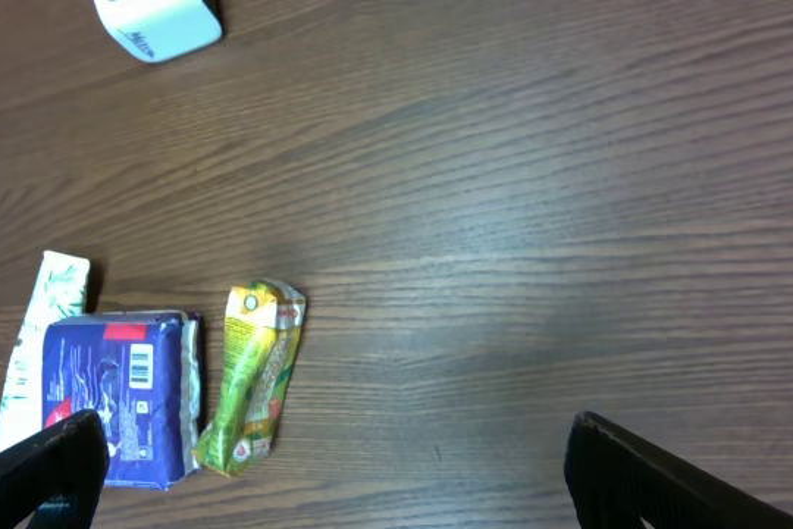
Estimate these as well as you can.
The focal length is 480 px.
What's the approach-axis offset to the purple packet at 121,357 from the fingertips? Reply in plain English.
In the pointing direction, the distance still to close between the jaws and the purple packet at 121,357 is 23.1 cm.
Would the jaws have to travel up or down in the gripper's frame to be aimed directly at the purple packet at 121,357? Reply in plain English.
To aim directly at the purple packet at 121,357, the end effector must shift, in its own frame, down.
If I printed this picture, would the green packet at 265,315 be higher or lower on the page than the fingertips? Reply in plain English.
The green packet at 265,315 is higher in the picture.
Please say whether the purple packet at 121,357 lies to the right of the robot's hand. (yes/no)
No.
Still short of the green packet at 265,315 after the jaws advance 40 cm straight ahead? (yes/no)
No.
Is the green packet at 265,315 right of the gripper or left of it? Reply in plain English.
To grasp the green packet at 265,315, the jaws have to slide left.
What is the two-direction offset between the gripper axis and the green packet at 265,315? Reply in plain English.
Aligning the claw with the green packet at 265,315 in the end effector's frame takes 4.9 cm to the left and 10.0 cm down.
